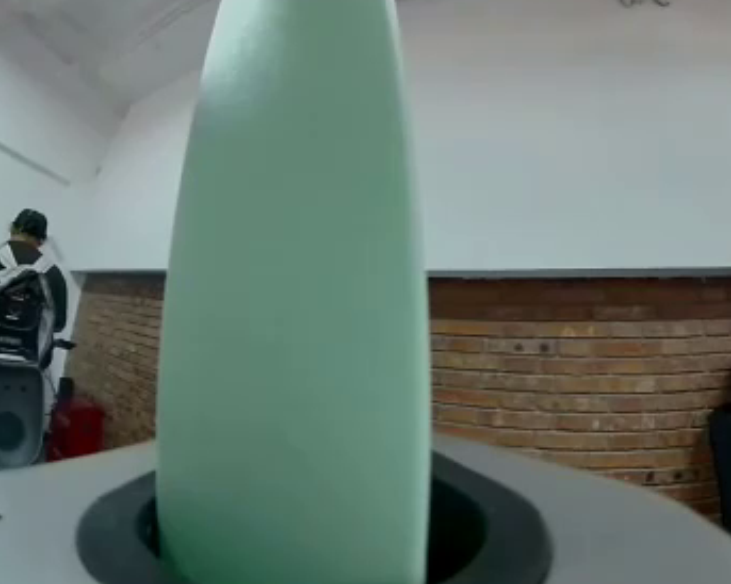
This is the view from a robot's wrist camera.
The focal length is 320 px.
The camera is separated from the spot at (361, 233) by 7 cm.
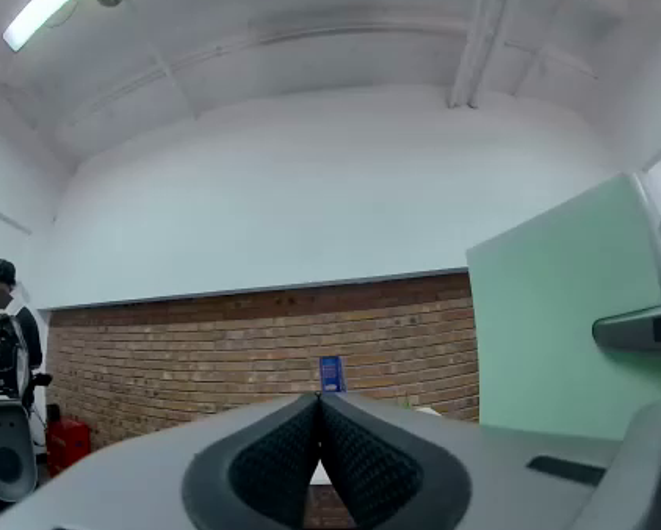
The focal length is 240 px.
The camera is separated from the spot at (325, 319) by 123 cm.
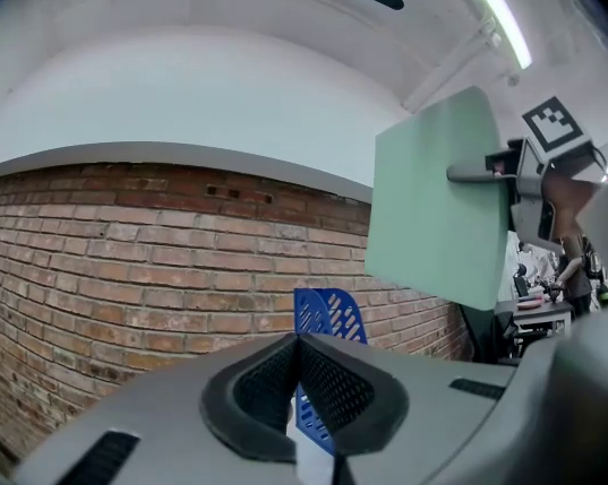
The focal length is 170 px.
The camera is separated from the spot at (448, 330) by 79 cm.
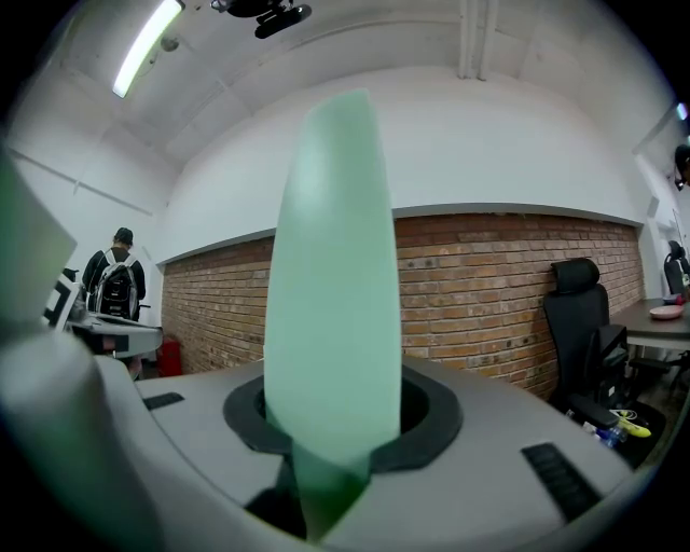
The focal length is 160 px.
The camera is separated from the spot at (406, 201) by 64 cm.
